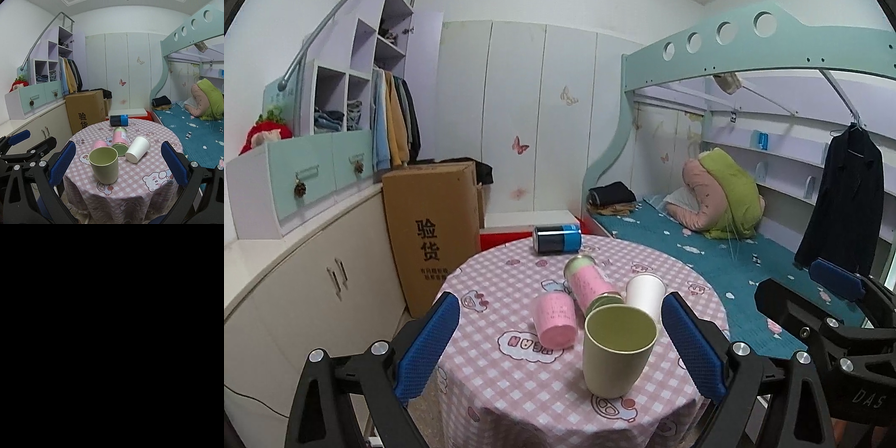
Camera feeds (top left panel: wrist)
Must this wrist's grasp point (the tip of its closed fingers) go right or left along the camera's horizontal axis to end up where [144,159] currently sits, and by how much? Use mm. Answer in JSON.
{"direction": "right", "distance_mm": 111}

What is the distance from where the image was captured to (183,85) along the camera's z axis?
5.523ft

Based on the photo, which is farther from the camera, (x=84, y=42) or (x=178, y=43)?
(x=84, y=42)

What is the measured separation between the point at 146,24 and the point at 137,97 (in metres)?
1.47

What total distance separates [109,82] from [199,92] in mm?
1528

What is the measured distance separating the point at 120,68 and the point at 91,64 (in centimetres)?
53.8

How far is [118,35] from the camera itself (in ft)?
5.13

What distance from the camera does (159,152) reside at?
37.8 cm

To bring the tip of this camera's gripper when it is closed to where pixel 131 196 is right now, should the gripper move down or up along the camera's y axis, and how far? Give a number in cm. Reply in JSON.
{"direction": "down", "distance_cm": 19.5}

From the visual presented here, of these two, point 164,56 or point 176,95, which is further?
point 176,95

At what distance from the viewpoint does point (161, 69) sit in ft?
5.48

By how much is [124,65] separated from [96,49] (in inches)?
23.77

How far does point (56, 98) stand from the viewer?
49.27 inches

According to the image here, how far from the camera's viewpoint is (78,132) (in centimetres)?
61.8

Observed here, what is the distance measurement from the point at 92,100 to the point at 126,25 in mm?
1560

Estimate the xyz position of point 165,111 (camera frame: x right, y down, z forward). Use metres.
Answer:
(0.851, -0.015, 1.555)

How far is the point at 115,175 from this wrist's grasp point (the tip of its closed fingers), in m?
0.20

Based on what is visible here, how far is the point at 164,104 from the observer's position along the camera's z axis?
1.59m

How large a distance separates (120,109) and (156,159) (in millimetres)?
1672

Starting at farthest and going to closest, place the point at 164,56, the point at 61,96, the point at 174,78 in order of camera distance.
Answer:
1. the point at 174,78
2. the point at 164,56
3. the point at 61,96

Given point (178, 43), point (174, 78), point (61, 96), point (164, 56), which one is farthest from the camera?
point (174, 78)

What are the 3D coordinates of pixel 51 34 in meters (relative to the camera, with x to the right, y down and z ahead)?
(-0.962, -1.193, 1.112)

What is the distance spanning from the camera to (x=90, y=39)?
1.63 m

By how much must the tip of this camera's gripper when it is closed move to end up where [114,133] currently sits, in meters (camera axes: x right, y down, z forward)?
(0.004, 0.057, 0.326)

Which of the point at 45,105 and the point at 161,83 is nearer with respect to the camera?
the point at 45,105

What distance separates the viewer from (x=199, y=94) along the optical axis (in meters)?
1.16

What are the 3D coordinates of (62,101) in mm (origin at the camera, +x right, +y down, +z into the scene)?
(-674, -146, 1339)
